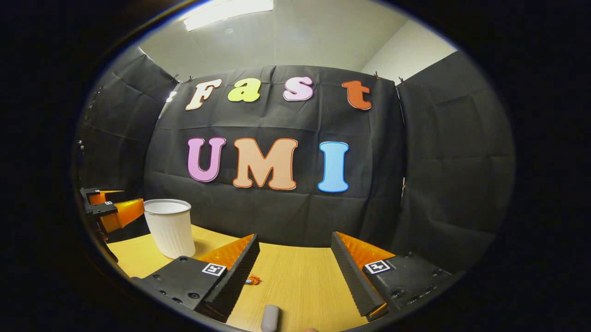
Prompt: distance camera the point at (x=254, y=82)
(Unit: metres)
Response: ~0.846 metres

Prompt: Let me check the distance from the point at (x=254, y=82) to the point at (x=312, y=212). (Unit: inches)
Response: ~40.2 inches

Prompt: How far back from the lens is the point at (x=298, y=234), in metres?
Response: ~0.740 metres

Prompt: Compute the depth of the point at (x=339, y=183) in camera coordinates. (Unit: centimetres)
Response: ~75.9 centimetres

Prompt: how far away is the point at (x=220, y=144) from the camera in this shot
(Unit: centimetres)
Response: ~80.4 centimetres

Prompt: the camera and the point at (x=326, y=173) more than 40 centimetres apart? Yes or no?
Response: Yes

